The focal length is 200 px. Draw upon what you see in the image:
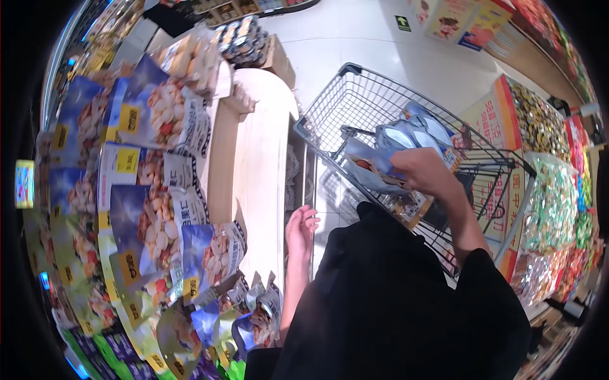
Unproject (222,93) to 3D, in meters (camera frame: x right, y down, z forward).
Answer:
(-0.287, -0.315, 0.506)

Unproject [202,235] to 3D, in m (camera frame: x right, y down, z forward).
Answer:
(-0.269, 0.102, 0.410)

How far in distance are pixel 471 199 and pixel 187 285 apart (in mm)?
1369

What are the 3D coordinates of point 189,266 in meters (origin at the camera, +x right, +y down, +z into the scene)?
(-0.288, 0.169, 0.363)

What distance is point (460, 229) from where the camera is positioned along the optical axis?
0.266 m

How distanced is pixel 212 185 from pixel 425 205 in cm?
79.0

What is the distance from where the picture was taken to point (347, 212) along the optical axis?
132.3 centimetres

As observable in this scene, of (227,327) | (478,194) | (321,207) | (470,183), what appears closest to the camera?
(227,327)

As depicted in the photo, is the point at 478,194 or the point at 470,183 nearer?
the point at 470,183

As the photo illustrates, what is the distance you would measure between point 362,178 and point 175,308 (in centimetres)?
58.5

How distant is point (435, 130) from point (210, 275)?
843 mm

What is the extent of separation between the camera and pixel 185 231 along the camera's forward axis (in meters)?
0.355

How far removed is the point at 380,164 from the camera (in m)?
0.349

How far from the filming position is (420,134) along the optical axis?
21.83 inches

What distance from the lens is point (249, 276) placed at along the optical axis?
0.642 metres

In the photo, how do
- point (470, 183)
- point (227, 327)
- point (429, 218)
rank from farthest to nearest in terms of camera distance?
point (429, 218), point (470, 183), point (227, 327)

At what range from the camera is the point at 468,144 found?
905mm

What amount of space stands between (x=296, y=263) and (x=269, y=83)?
81.1 cm

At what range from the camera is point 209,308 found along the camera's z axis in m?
0.401

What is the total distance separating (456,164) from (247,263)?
91.4 cm

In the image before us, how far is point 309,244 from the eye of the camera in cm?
49.1

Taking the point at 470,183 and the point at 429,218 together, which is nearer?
the point at 470,183
